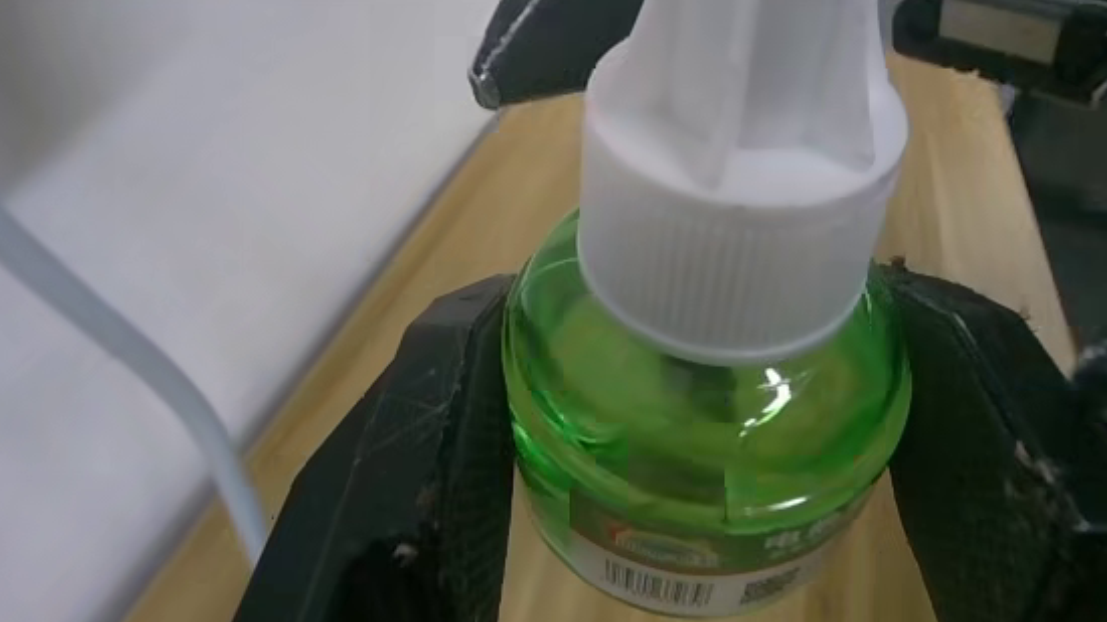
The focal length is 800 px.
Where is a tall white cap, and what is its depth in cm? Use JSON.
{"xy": [745, 127], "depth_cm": 5.8}
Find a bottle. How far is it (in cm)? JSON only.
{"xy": [705, 369], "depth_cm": 6.8}
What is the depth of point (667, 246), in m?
0.061
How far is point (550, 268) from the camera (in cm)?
7.9
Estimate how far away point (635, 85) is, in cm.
6.3
